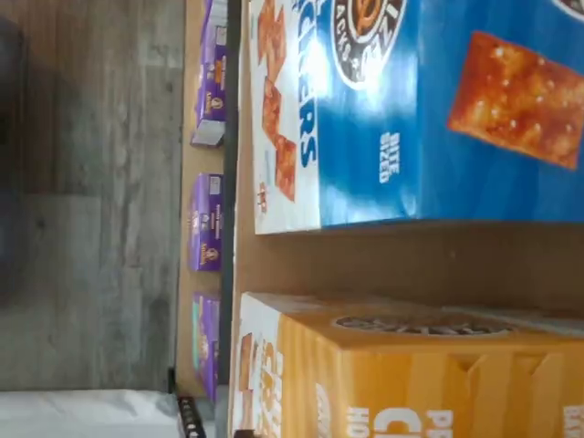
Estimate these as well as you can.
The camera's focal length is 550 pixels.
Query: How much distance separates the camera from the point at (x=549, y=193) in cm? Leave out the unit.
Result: 13.2
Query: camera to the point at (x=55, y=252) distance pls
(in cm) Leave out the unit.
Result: 97.4
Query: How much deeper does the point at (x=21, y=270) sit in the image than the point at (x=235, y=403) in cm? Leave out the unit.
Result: 65.1
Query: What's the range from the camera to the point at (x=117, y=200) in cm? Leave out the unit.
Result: 100.6
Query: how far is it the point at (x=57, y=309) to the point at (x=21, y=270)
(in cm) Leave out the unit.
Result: 9.1
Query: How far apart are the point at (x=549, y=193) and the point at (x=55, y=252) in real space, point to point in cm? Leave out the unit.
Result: 97.5
